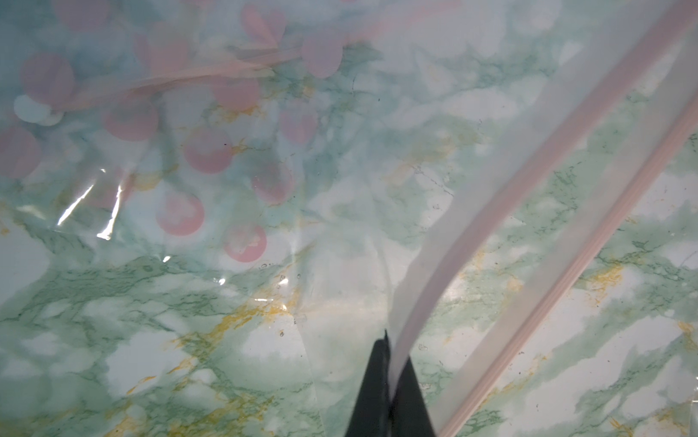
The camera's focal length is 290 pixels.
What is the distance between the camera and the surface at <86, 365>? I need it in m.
approx. 0.212 m
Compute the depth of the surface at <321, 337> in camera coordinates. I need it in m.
approx. 0.217 m
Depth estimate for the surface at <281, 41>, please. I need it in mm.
approx. 178 mm
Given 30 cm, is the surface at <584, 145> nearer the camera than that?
yes
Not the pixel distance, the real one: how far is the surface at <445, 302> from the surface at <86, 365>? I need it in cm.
approx. 23.9 cm
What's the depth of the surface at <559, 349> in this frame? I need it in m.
approx. 0.230 m
